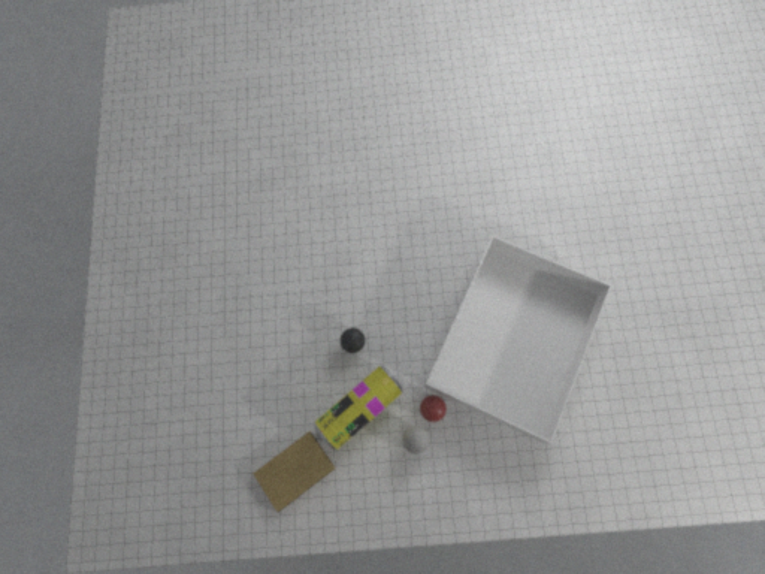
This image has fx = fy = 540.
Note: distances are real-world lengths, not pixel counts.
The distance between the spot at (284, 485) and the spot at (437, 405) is 0.25 meters.
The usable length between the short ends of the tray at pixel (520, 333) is 0.25 meters.
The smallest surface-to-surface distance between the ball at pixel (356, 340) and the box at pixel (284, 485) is 0.13 meters.
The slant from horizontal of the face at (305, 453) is 0°.
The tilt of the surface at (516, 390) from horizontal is 0°.
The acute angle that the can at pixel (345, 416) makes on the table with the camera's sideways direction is 41°.
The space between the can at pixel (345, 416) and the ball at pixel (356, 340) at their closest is 0.04 meters.
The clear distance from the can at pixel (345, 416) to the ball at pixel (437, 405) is 0.03 meters.
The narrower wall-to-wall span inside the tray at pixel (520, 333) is 0.19 meters.
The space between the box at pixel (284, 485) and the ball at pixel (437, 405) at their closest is 0.15 meters.
